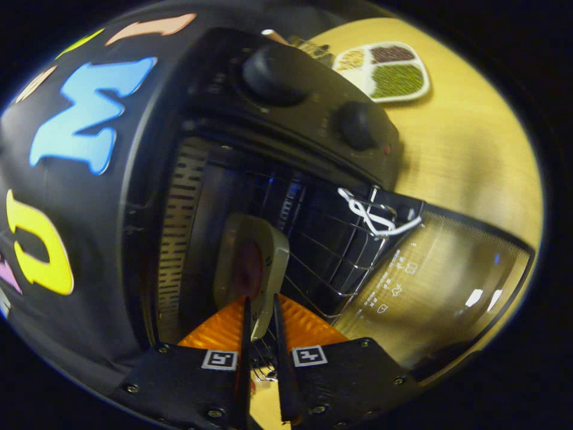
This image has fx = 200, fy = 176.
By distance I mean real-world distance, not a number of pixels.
the spot at 404,264 to the spot at 135,151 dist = 0.204 meters
the spot at 132,196 z-depth = 0.057 meters
lens-to-spot at 389,340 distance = 0.124 meters
the spot at 141,230 camera depth = 0.064 meters
